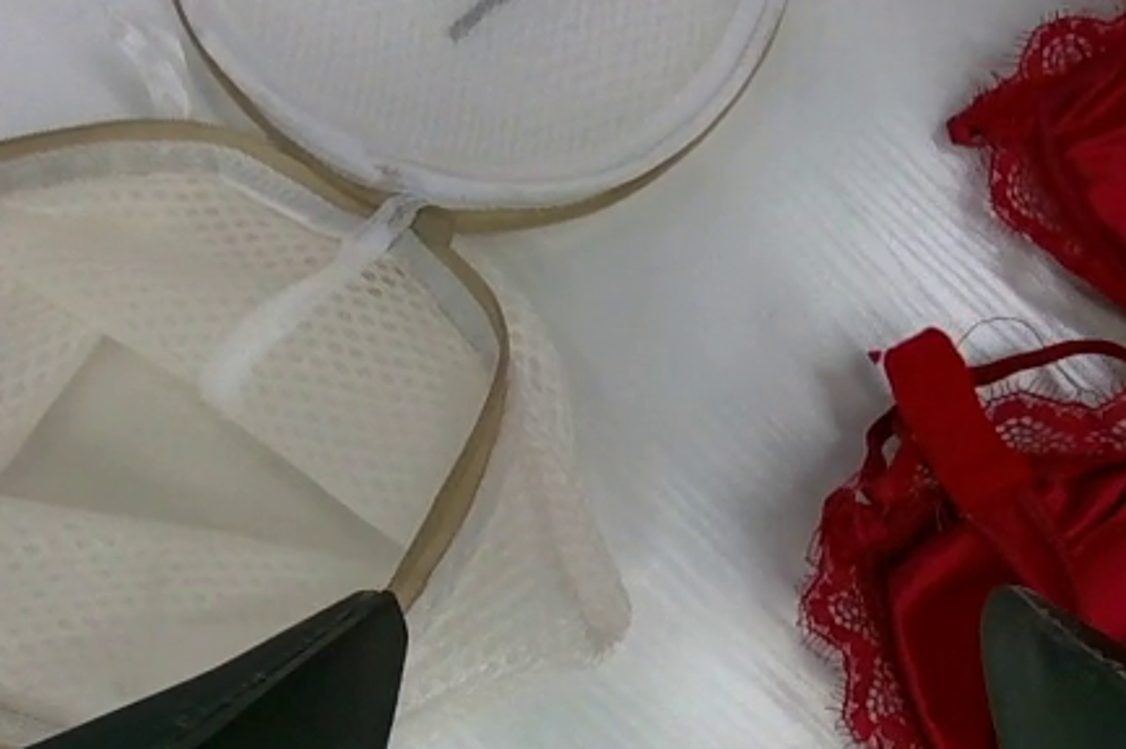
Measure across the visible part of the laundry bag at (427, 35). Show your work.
Real size ~ 14.3 cm
Endpoints: (193, 35), (771, 35)
Apparent size = 771 - 193 = 578 px
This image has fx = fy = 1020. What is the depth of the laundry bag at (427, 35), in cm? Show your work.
Depth = focal length * real size / apparent size = 1020 * 14.3 / 578 = 25.2 cm
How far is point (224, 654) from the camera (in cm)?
23.2
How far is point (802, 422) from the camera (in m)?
0.276
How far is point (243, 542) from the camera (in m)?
0.240
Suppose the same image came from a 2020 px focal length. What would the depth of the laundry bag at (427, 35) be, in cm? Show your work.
Depth = focal length * real size / apparent size = 2020 * 14.3 / 578 = 50.0 cm
